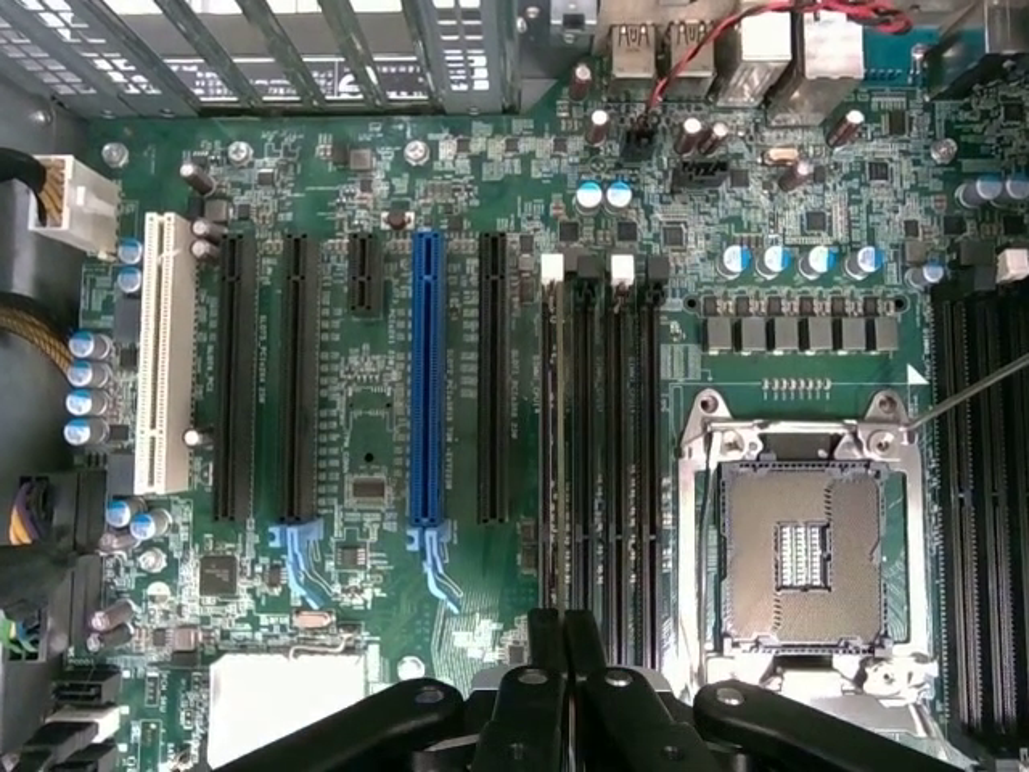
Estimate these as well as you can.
**Question:** How wide do my fingers need to spread to hold the bare CPU socket?
**Answer:** About 4.7 centimeters, judging by the image.

**Question:** How far off is the bare CPU socket from whoever took this picture?
**Answer:** The depth is 19.5 centimeters.

